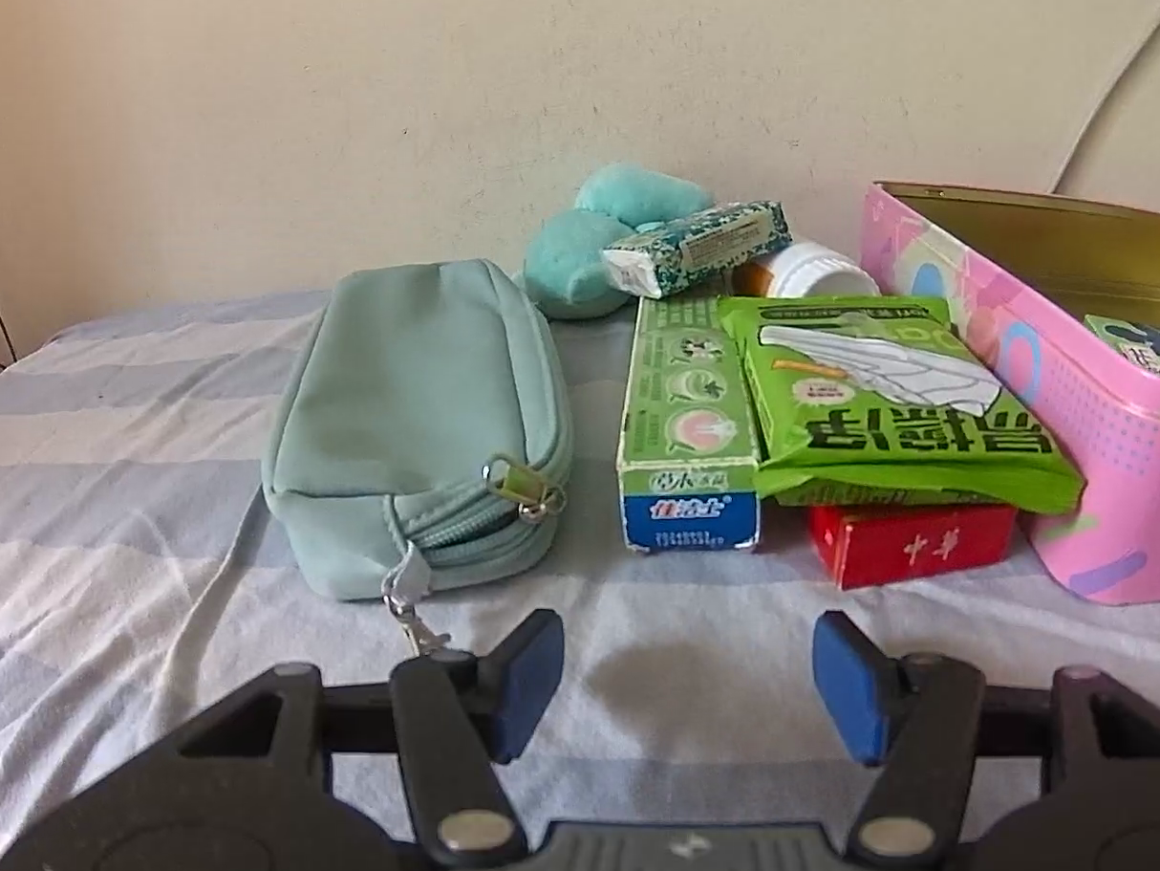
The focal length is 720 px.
In the camera view, does sliding the mint zip pouch away from the patterned tissue pack mean moving it left or right?
A: right B: left
B
In the camera image, which way does the gripper travel when it goes straight from the patterned tissue pack over to the green wipes packet at (884, 399): right or left?
A: right B: left
A
If the camera photo were rotated 180 degrees, which side of the mint zip pouch would the white-capped bottle at (814, 270) appear on: right or left?
A: left B: right
A
For a person standing where the camera is and facing the same way, which hand, right or left, is nearer to the red box at (912, 547)?
A: left B: right
B
In which direction, right or left, would the green wipes packet at (884, 399) travel across the frame if it were taken away from the middle?
A: left B: right
B
